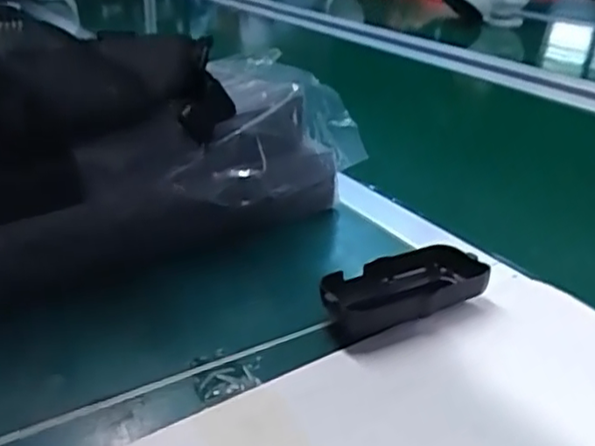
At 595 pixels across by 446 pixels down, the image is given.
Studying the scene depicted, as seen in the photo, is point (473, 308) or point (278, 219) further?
point (278, 219)

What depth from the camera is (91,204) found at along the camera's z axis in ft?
1.564

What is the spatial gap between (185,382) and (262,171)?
0.602ft

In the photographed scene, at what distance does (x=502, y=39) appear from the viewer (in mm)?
1401

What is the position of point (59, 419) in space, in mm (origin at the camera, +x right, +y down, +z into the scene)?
(-125, 103, 351)

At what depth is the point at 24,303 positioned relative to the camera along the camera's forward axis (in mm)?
479

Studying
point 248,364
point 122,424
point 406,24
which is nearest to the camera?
point 122,424

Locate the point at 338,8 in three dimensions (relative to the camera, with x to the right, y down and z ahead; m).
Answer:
(0.112, -0.590, 1.844)

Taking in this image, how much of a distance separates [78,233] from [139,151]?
76 mm

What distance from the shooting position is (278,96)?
1.779 feet

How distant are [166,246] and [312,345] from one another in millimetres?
163

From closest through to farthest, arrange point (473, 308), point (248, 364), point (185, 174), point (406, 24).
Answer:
point (248, 364) < point (473, 308) < point (185, 174) < point (406, 24)

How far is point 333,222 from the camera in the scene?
1.893 ft

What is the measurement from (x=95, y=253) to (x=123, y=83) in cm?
12.8

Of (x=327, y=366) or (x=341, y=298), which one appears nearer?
(x=327, y=366)

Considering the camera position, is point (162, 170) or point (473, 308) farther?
point (162, 170)

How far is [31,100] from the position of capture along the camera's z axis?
0.412 metres

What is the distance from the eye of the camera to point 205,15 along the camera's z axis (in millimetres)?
2517

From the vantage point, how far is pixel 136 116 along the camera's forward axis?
0.459m

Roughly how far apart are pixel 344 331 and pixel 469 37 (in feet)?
3.821

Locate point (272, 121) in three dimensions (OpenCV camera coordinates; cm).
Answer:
(-2.0, -7.9, 52.6)

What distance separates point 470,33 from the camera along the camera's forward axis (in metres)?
1.435

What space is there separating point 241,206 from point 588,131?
0.565 metres
